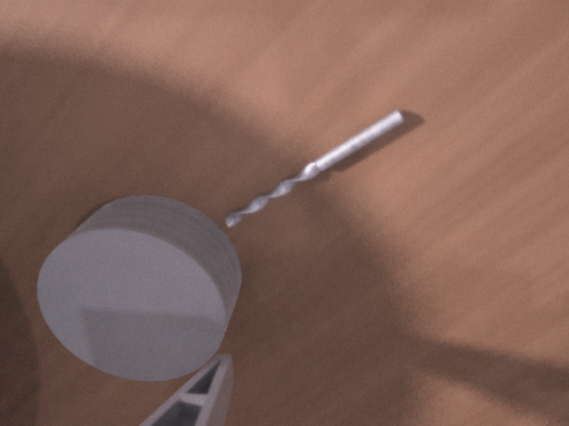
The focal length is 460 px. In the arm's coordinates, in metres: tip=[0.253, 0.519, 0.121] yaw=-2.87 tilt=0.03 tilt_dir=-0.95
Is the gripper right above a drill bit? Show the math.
Drill bit: pixel (321, 164)
Going straight down, the gripper lands at: (402, 312)
Error right in the image ≈ -0.023 m
Error up in the image ≈ 0.043 m
Image right, in the arm's axes = (cos(yaw), sin(yaw)) = (cos(-2.87), sin(-2.87)) = (-0.963, -0.268)
Image up, in the arm's axes = (-sin(yaw), cos(yaw)) = (0.268, -0.963)
Move = error right · image right + error up · image up = -0.023 · (-0.963, -0.268) + 0.043 · (0.268, -0.963) = (0.034, -0.035) m
Goal = tip + move = (0.253, 0.519) + (0.034, -0.035) = (0.287, 0.484) m
Distance to move = √(0.034² + (-0.035)²) = 0.049 m
Lined up (within 0.02 m)? 0.049 ≥ 0.02, so no
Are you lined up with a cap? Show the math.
Cap: pixel (141, 288)
Going straight down, the gripper lands at: (402, 312)
Error right in the image ≈ -0.062 m
Error up in the image ≈ 0.016 m
Image right, in the arm's axes = (cos(yaw), sin(yaw)) = (cos(-2.87), sin(-2.87)) = (-0.963, -0.268)
Image up, in the arm's axes = (-sin(yaw), cos(yaw)) = (0.268, -0.963)
Move = error right · image right + error up · image up = -0.062 · (-0.963, -0.268) + 0.016 · (0.268, -0.963) = (0.064, 0.001) m
Goal = tip + move = (0.253, 0.519) + (0.064, 0.001) = (0.317, 0.520) m
Distance to move = √(0.064² + 0.001²) = 0.064 m
Lined up (within 0.02 m)? 0.064 ≥ 0.02, so no
